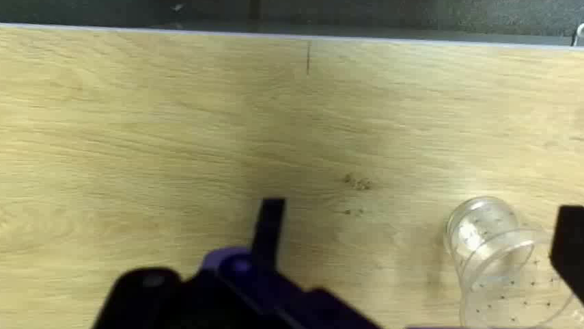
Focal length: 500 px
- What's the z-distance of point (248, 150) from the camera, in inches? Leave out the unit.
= 16.8
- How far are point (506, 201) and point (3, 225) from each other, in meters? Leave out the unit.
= 0.446
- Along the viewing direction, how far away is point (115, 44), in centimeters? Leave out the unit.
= 41.1
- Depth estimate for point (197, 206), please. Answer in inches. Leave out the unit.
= 17.5
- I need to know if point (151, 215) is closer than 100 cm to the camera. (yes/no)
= Yes.
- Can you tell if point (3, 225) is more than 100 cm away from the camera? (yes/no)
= No.
